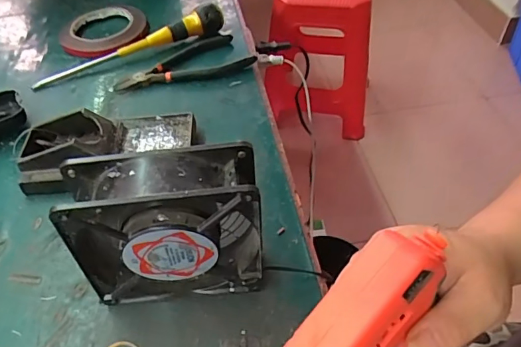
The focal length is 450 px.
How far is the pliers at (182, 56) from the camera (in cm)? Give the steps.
Edge pixels: (118, 92), (254, 55)
Physical span parallel to the image plane ≈ 16.2 cm
Apparent span = √((254 - 118)² + (92 - 55)²) = 141 px
Distance = focal length · physical span / apparent span = 450 · 16.2 / 141 = 51.7 cm
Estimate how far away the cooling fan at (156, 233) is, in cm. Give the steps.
Edge pixels: (49, 217), (261, 217)
Physical span parallel to the image plane ≈ 14.3 cm
Apparent span = 261 - 49 = 212 px
Distance = focal length · physical span / apparent span = 450 · 14.3 / 212 = 30.4 cm
